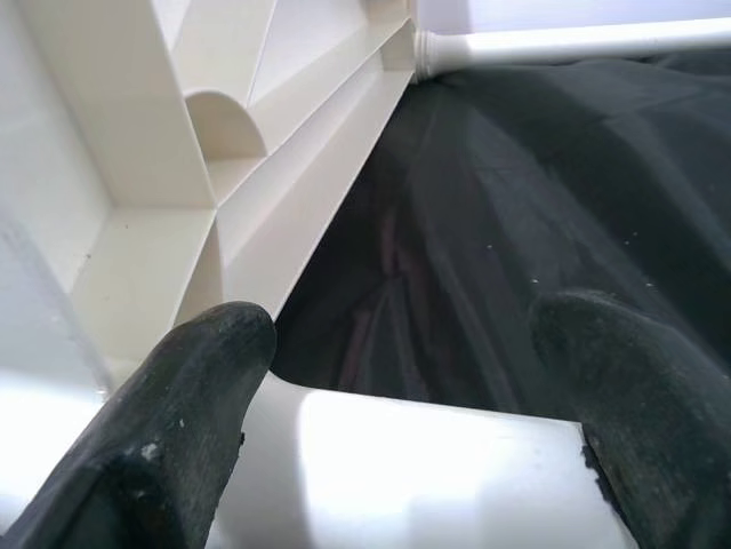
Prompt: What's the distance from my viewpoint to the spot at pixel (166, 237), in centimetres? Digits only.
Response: 11.4

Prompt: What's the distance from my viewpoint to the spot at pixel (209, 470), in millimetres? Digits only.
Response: 72

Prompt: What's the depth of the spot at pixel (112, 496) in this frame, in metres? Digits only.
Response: 0.055

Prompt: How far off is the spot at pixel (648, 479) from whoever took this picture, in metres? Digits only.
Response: 0.065

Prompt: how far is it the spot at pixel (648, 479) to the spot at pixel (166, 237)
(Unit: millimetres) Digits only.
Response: 108

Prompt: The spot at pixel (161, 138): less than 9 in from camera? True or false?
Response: True.

